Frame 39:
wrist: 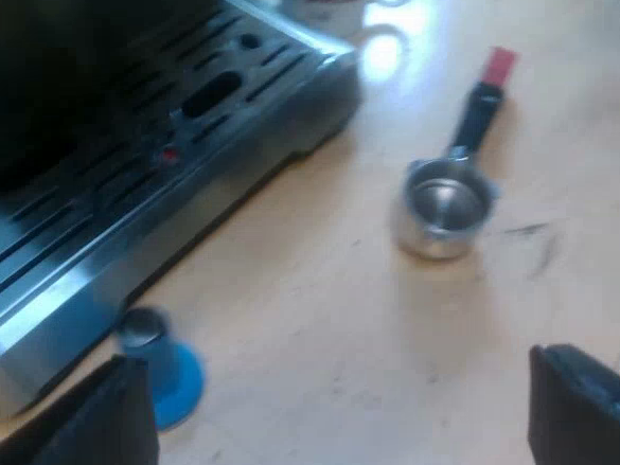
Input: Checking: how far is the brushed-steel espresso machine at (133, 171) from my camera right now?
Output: 38.6 cm
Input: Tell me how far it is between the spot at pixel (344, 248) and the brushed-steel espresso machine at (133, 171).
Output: 14.2 cm
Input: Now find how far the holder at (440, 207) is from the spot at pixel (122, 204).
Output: 19.9 cm
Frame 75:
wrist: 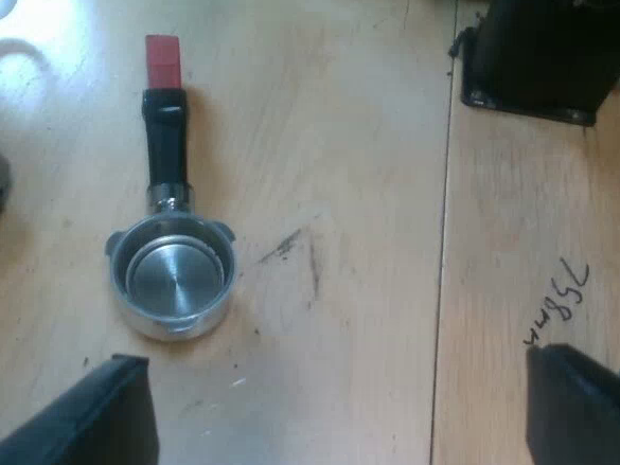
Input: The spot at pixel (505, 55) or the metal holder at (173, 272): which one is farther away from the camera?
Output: the spot at pixel (505, 55)
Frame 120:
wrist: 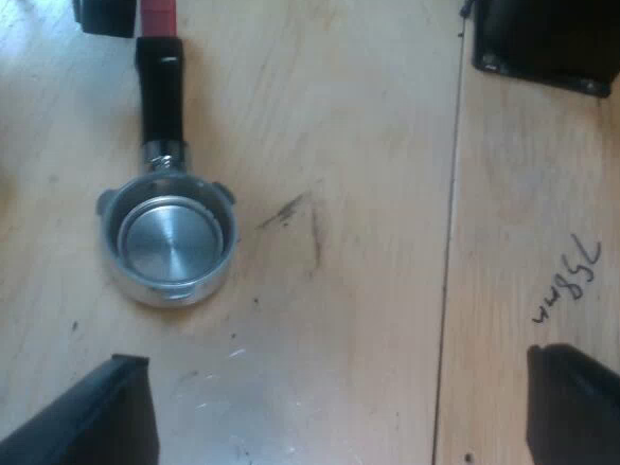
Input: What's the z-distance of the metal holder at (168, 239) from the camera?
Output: 30.6 cm
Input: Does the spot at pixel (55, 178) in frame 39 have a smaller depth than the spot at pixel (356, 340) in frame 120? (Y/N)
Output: N
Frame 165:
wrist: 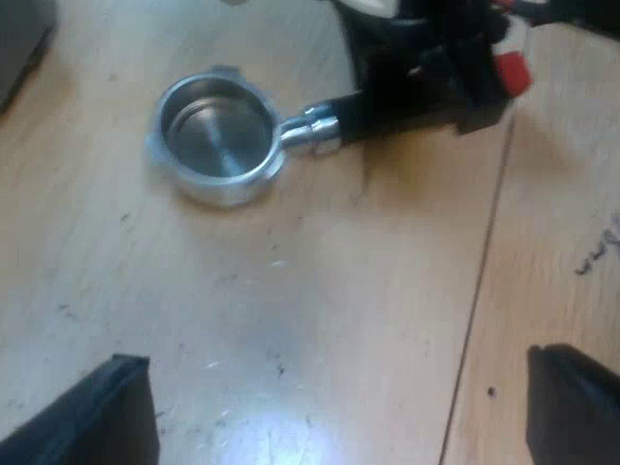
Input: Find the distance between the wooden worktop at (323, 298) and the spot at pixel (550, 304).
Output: 11.7 cm
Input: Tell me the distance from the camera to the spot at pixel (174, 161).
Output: 28.9 cm
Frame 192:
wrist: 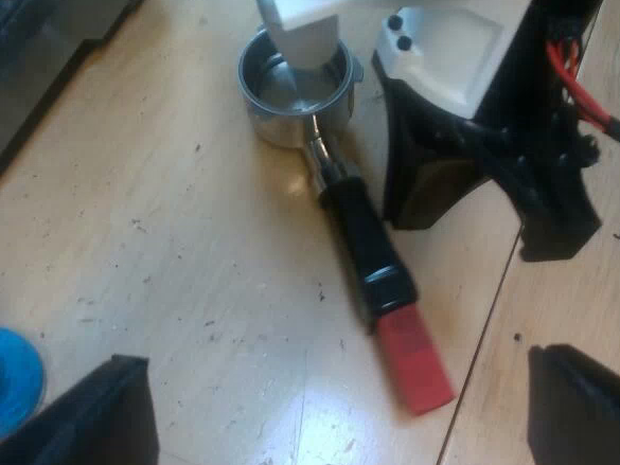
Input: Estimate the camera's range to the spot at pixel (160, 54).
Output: 37.2 cm
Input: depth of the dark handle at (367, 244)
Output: 30.5 cm
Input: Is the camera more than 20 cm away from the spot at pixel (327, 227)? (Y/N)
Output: Y
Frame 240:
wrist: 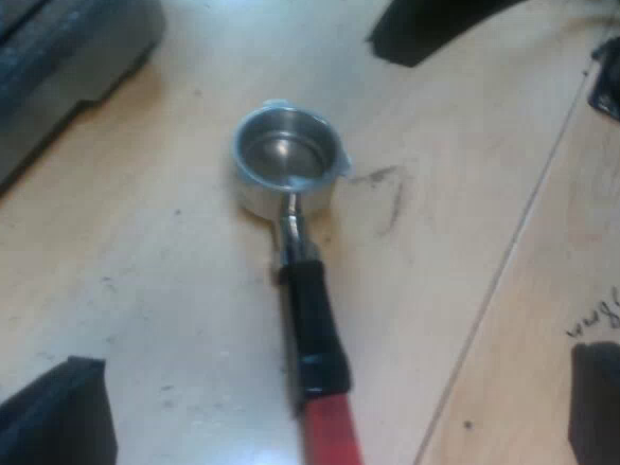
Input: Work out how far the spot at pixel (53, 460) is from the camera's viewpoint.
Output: 9.8 cm
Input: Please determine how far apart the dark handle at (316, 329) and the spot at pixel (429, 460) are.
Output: 8.7 cm
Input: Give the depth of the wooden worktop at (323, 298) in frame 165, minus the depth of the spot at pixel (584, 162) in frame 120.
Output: -8.8 cm
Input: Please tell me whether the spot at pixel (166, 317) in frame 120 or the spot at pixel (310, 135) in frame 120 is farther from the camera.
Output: the spot at pixel (310, 135) in frame 120
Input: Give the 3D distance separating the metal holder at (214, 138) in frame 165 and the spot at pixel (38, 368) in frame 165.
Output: 13.0 cm
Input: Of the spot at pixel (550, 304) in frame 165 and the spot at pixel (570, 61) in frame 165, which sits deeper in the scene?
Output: the spot at pixel (570, 61) in frame 165
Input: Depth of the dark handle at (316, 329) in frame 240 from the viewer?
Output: 31.0 cm
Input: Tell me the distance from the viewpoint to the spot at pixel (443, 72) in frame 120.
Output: 42.2 cm
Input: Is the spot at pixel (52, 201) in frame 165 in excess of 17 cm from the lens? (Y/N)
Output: Y
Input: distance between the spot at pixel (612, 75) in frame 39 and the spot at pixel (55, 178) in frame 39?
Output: 44.8 cm
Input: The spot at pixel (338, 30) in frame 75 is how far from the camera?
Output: 48.0 cm
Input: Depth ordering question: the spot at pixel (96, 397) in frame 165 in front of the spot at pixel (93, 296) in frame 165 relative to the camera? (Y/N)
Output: Y
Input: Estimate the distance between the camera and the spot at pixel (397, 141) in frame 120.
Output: 38.8 cm
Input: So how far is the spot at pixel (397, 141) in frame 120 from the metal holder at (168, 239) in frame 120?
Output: 15.6 cm
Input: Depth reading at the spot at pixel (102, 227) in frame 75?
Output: 36.8 cm
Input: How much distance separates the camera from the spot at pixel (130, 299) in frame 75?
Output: 30.3 cm
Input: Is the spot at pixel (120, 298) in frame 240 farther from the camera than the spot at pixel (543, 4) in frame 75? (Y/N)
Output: N
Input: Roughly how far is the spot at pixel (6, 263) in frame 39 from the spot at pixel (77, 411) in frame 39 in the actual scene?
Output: 28.0 cm
